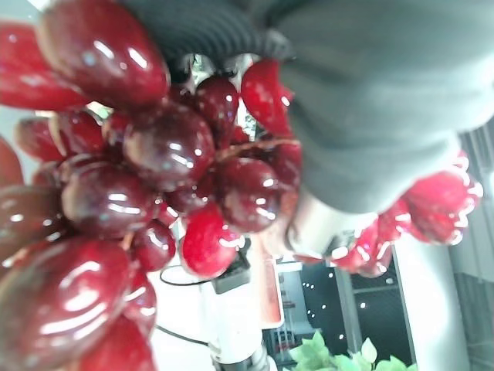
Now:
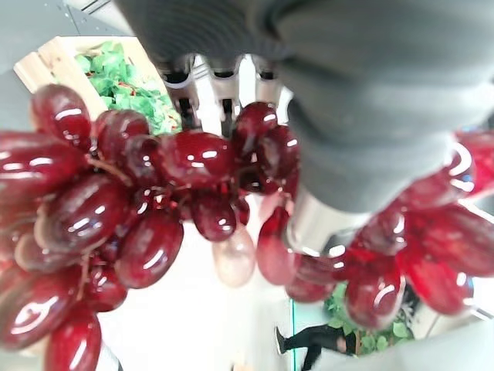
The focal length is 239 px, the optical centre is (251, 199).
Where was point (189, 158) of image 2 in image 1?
moved
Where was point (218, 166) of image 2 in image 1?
moved
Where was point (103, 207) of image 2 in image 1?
moved
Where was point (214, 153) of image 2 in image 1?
moved
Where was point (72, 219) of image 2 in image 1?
moved
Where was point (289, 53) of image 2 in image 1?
on the gripper
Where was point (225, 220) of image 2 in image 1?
moved
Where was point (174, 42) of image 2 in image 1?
on the gripper
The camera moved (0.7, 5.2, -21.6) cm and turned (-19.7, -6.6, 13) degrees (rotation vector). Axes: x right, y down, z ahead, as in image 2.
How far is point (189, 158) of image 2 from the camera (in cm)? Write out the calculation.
Same point in image 1: it moved, so can't triangulate
Estimated depth ≈ 8.9 cm
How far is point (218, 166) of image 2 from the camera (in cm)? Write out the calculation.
Same point in image 1: it moved, so can't triangulate
Estimated depth ≈ 9.4 cm
